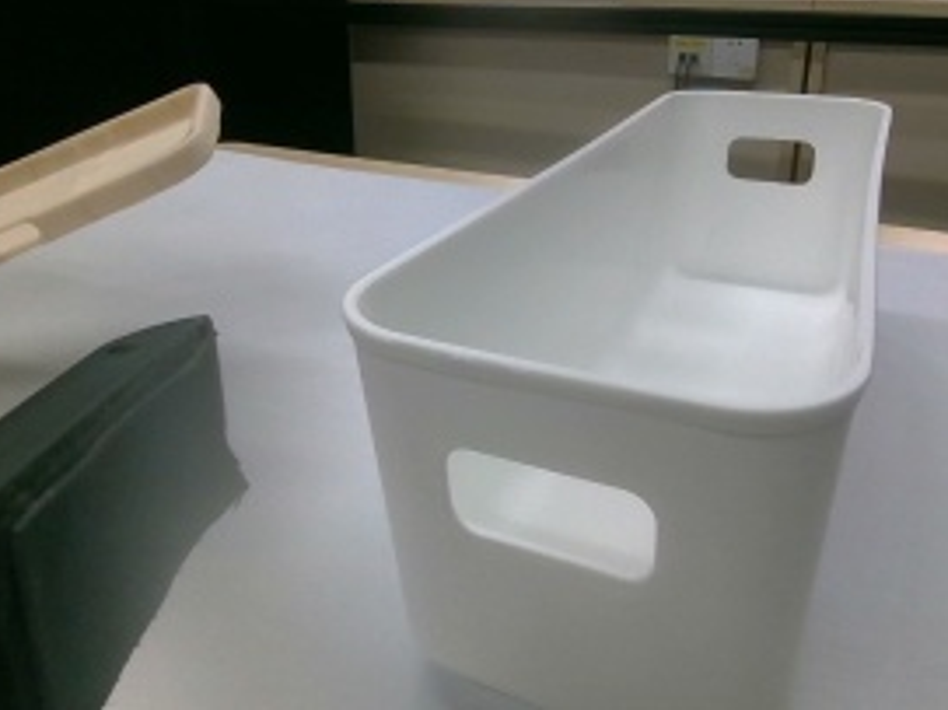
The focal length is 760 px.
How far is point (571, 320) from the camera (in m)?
0.276
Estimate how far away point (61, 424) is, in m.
0.065
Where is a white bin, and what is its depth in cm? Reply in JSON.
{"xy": [613, 344], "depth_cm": 31.9}
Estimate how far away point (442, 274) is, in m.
0.186
